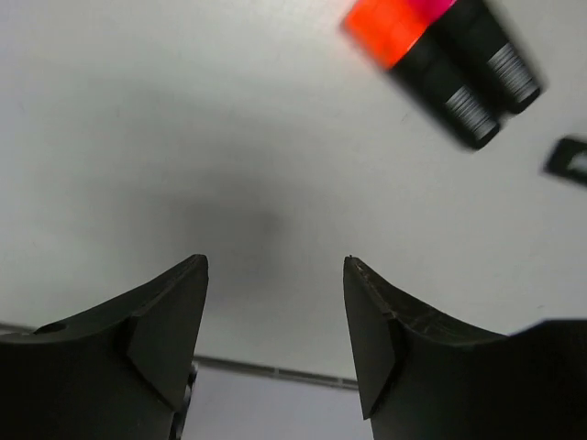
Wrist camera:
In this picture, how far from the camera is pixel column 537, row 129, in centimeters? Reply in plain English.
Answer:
Relative to the camera, pixel column 537, row 129 sits at a depth of 21.8 centimeters.
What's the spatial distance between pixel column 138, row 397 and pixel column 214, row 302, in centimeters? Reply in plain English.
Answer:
A string stretched from pixel column 138, row 397 to pixel column 214, row 302 would measure 17.0 centimeters.
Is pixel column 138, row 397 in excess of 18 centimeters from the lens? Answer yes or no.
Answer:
no
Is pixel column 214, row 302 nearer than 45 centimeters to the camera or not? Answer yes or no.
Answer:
yes
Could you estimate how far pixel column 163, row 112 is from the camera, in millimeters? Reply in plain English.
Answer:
Seen from the camera, pixel column 163, row 112 lies at a depth of 200 millimeters.
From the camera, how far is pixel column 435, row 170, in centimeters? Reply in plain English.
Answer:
Relative to the camera, pixel column 435, row 170 sits at a depth of 22.4 centimeters.
